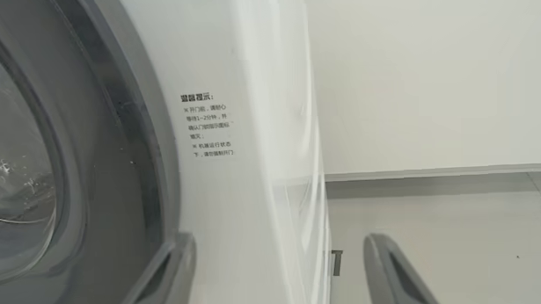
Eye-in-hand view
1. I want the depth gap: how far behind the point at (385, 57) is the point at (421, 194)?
6.4 in
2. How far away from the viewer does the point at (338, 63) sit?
34.3 in
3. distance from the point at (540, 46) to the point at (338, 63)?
13.4 in
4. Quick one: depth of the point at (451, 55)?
32.3 in
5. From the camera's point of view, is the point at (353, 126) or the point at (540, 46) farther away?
the point at (353, 126)
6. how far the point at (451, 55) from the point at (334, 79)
8.3 in
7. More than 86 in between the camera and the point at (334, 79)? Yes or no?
no
